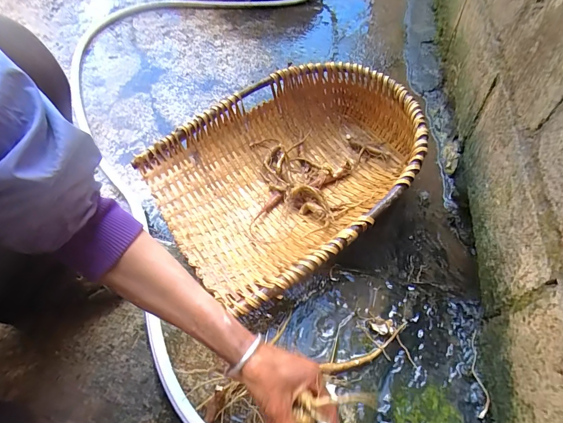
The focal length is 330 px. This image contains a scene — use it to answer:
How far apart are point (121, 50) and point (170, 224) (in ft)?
2.76

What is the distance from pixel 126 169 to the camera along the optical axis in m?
0.83

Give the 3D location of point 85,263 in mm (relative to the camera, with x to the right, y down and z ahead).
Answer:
(-217, 58, 365)

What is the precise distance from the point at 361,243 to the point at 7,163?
0.64 metres

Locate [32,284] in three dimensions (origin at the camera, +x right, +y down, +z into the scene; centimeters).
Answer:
(-43.7, 12.7, 57.9)

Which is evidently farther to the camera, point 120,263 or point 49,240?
point 120,263

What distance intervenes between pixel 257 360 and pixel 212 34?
47.96 inches

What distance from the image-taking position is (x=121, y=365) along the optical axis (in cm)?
53.4

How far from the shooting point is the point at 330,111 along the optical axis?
893 millimetres

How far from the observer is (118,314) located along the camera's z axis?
0.58 m

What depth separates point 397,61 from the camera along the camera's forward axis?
112.4cm

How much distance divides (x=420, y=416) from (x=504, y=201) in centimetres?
35.4

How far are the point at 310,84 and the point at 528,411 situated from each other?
747 mm

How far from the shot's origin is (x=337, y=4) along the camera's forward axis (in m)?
1.48

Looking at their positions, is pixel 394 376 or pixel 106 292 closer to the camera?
pixel 394 376

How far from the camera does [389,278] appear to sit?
62.8cm

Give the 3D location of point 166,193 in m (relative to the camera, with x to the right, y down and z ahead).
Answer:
(-0.244, -0.039, 0.705)

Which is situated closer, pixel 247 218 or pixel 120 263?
pixel 120 263

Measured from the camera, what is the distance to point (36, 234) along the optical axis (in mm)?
312

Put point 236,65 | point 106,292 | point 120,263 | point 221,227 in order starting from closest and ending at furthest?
point 120,263 < point 106,292 < point 221,227 < point 236,65

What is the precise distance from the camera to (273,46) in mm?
1173

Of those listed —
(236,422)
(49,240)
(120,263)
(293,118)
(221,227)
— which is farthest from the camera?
(293,118)

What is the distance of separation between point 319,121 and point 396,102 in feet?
0.70
